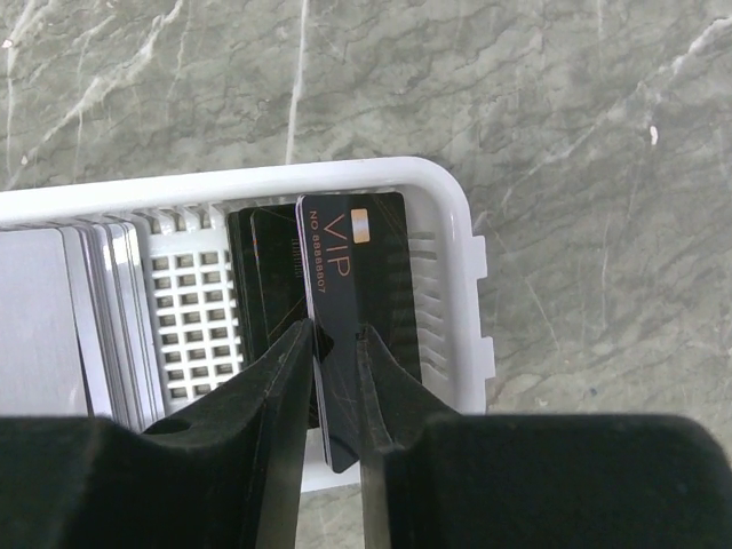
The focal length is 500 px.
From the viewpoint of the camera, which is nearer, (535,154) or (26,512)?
(26,512)

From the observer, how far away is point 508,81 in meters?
0.207

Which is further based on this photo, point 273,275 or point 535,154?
point 535,154

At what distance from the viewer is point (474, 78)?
0.205m

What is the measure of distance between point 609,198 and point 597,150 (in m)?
0.021

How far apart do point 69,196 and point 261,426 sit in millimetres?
124

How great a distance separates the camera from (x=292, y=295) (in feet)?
0.598

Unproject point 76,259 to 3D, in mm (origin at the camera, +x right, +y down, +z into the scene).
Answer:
(-104, -6, 173)

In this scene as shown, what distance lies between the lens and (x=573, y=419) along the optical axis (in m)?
0.034

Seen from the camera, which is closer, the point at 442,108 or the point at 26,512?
the point at 26,512

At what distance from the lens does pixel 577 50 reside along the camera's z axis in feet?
0.691

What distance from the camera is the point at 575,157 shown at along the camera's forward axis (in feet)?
0.703

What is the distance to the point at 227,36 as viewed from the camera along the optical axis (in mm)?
190

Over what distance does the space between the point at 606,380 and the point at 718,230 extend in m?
0.085

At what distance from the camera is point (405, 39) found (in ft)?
0.656

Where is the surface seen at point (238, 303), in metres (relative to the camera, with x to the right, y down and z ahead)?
(-0.047, 0.011, 0.183)

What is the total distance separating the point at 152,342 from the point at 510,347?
0.480 feet
